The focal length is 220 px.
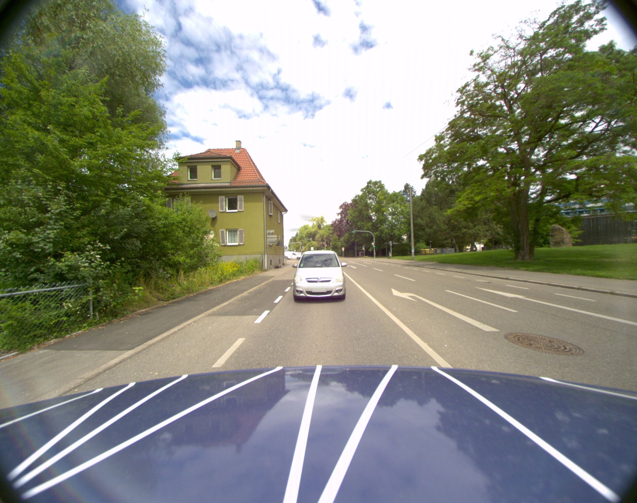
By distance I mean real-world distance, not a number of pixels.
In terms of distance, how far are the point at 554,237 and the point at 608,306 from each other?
94.3 ft

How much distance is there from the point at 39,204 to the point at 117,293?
7.78 ft

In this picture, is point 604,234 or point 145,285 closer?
point 145,285

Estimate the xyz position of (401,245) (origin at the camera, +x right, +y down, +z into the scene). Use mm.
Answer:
(19927, -1962, 54622)

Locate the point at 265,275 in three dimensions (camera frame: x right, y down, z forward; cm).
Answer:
(-394, 153, 1611)

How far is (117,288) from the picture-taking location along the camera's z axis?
5573mm

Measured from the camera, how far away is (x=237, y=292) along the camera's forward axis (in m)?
9.57

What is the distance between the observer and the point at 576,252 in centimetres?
2056

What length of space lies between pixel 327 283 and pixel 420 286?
5438 mm

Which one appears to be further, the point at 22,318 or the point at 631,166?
the point at 631,166

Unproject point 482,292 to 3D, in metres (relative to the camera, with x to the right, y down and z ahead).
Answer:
(6.15, 1.47, 8.48)

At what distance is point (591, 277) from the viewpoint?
10398mm

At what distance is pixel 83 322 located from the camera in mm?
4601

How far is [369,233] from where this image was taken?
5472cm

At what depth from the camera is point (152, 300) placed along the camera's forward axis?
7073 mm

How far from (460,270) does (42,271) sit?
20327mm

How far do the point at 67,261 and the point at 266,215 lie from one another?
600 inches

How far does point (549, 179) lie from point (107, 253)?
19.4 metres

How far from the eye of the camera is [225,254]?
18.4m

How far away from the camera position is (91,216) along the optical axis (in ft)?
17.9

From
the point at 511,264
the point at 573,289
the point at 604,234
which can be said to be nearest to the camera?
the point at 573,289

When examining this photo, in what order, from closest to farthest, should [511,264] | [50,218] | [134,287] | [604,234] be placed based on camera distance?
[50,218]
[134,287]
[511,264]
[604,234]

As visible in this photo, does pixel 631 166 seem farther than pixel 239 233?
No
